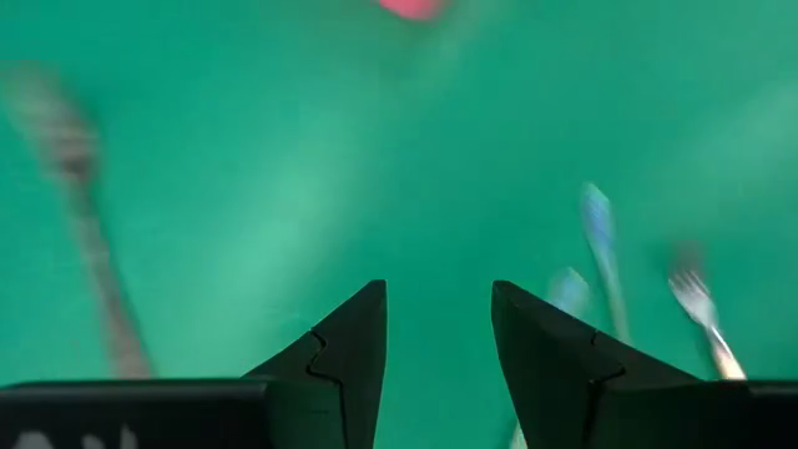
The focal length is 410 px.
### how far in front of the tool tip is the handle at [727, 363], along the approach
Reply in plain English.
Around 14.3 centimeters to go.

### Sideways move to line up with the handle at [727, 363], please. Reply in plain English.
Around 22.4 centimeters right.

### Gripper vs the handle at [727, 363] in the camera picture: move up or move down to point straight at it? Reply in plain English.
Looks like down.

